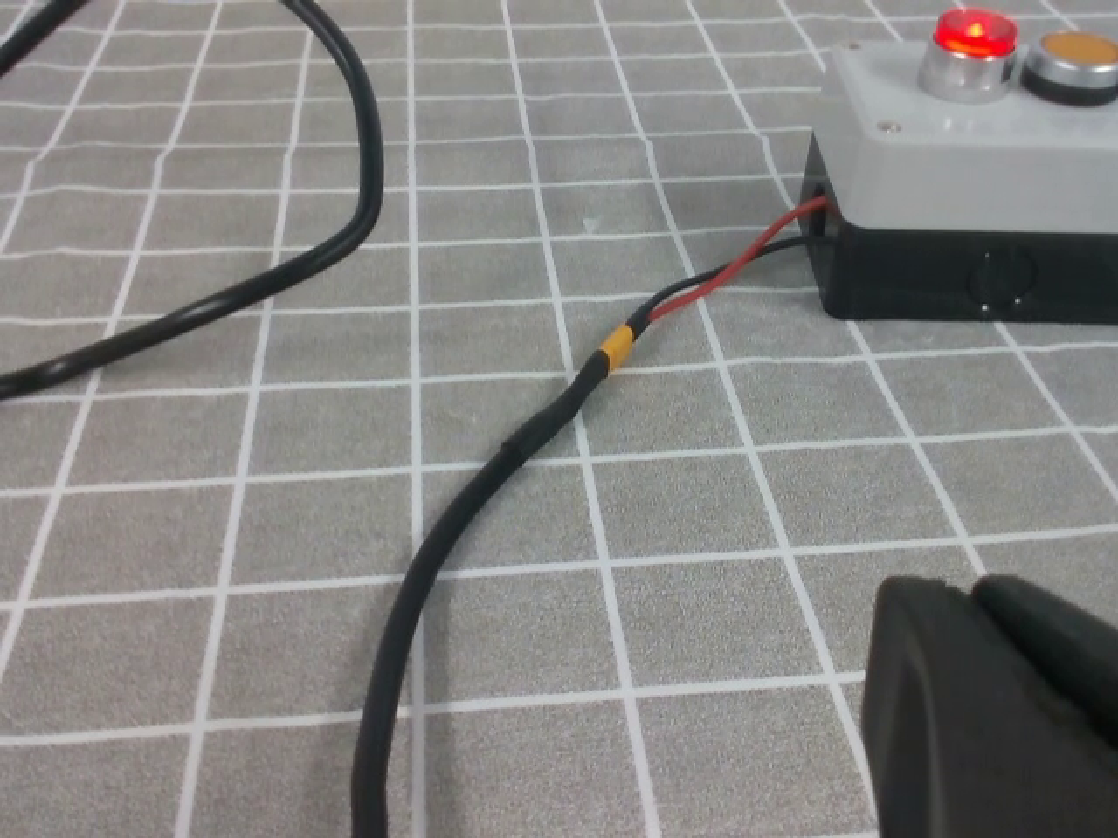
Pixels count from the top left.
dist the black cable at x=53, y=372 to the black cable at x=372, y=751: 17.3 centimetres.
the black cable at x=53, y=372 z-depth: 32.6 centimetres.
